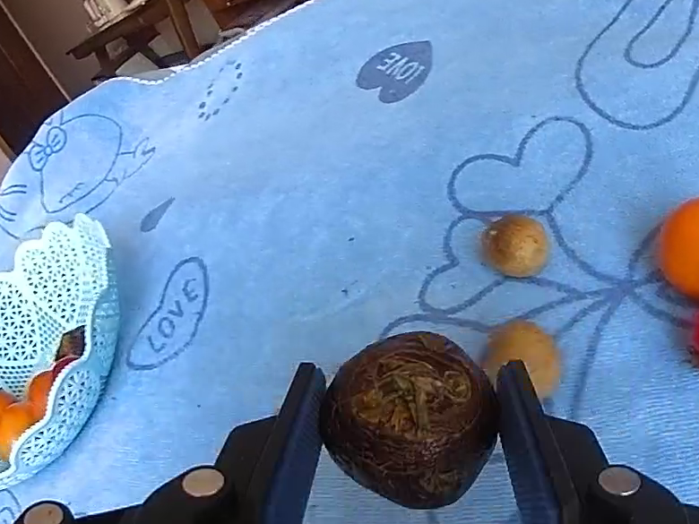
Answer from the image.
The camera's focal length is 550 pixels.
width check, the dark brown fruit located at (x=408, y=411) vs 2 centimetres: is it wider -> yes
If I drew a straight line from the blue towel located at (x=293, y=197) to the dark brown fruit located at (x=408, y=411), how long would it be? No need to be exact. Say it as you would aloud. -> twenty-five centimetres
Out of the blue towel located at (x=293, y=197) and the dark brown fruit located at (x=408, y=411), which is closer in? -> the dark brown fruit
